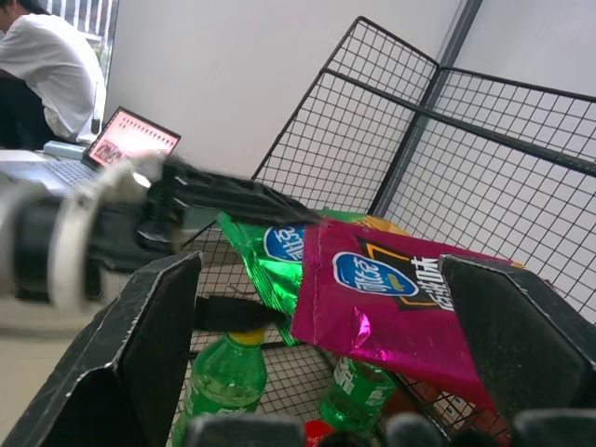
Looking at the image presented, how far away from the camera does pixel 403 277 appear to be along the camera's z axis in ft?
0.587

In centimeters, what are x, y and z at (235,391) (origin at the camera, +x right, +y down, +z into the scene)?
(-4.6, 12.8, 27.8)

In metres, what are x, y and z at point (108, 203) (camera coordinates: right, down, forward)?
(-0.085, -0.009, 0.166)

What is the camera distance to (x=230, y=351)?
275mm

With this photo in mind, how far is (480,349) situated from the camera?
0.274 feet

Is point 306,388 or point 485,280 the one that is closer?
point 485,280

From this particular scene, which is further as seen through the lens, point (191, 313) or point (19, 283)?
point (19, 283)

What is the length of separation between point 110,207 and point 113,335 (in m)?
0.120

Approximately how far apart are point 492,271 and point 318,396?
15.73 inches

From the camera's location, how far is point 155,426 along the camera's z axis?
0.225 ft

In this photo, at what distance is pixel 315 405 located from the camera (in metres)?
0.417

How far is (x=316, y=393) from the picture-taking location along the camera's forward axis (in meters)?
0.433

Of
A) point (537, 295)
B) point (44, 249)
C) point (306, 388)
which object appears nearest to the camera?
point (537, 295)

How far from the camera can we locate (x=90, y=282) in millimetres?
158

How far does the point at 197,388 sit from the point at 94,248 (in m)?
0.173

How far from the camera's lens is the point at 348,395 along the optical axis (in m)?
0.357

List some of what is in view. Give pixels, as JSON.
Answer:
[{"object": "person", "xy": [43, 74]}]

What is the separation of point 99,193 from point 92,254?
28 millimetres
